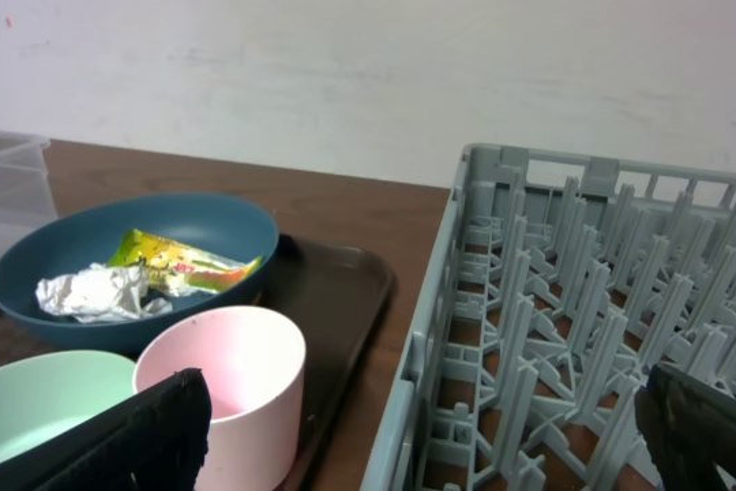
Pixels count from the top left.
Q1. Horizontal alignment with the brown tray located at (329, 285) requires moving which way, left or right?
A1. left

Q2. Along the gripper's pointing direction, how far is the fingertip plane from the brown tray?
A2. roughly 29 centimeters

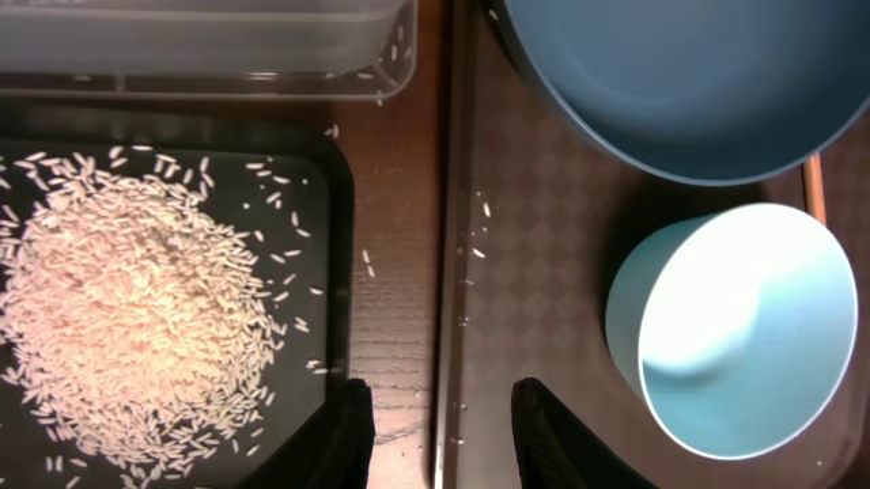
Q3. Horizontal alignment with the brown tray located at (578, 205) requires moving which way, left or right?
A3. right

Q4. Along the gripper's pointing direction, how far is the fingertip plane from the black tray located at (41, 128)?
A4. roughly 10 centimeters

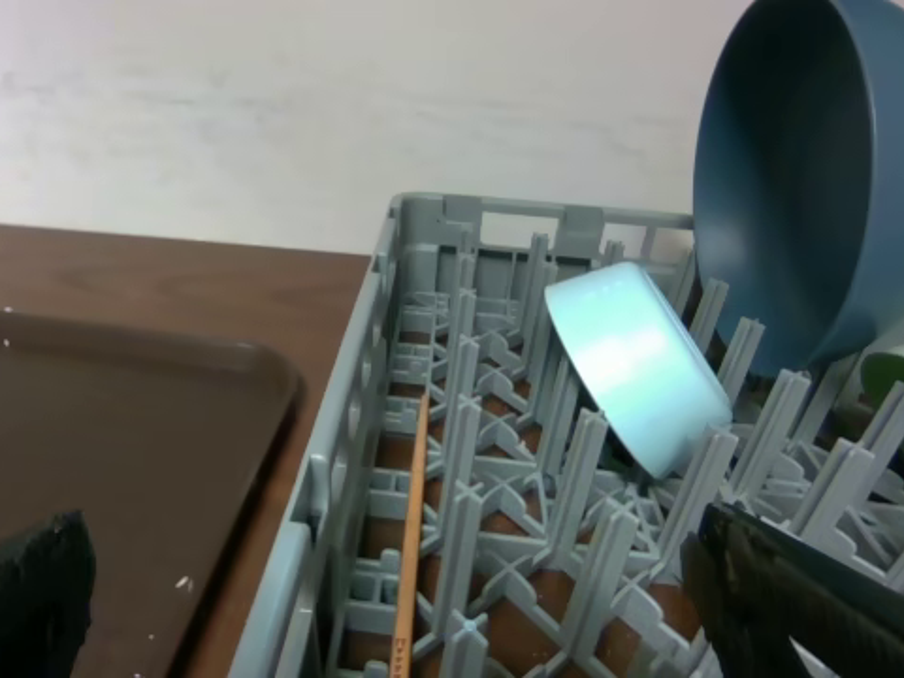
Q5. Horizontal alignment with the wooden stick requires moving which way, left or right?
A5. right

Q6. Along the gripper's pointing direction, how far is the fingertip plane from the wooden stick?
A6. roughly 13 centimeters

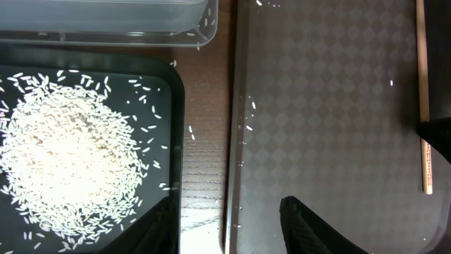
Q7. Horizontal alignment with the black tray located at (22, 59) requires moving which way, left or right?
A7. left

Q8. Along the gripper's pointing direction, how far is the fingertip plane from the black tray located at (22, 59)?
A8. roughly 11 centimeters

